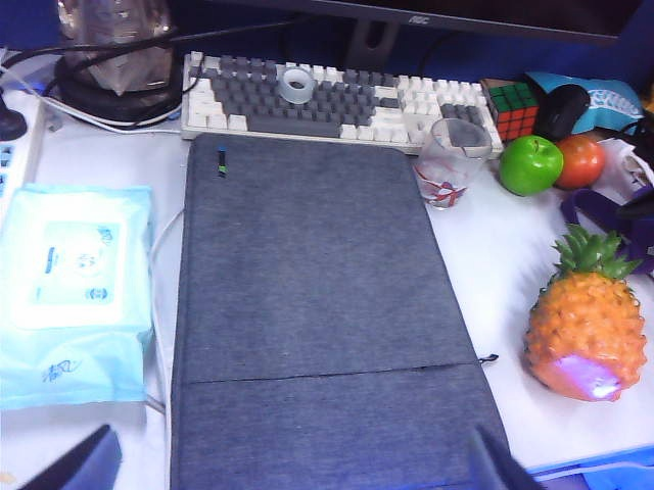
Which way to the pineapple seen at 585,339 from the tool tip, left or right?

right

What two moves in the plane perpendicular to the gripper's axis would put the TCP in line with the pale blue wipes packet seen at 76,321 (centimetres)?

18.9 cm to the left; 14.1 cm down

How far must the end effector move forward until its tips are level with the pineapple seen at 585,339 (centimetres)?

27.1 cm

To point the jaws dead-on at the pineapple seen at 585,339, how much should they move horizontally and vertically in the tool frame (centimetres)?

23.5 cm to the right; 20.3 cm down

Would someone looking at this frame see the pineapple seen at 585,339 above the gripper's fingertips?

yes

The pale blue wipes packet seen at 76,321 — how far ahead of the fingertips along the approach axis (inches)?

8.5 in

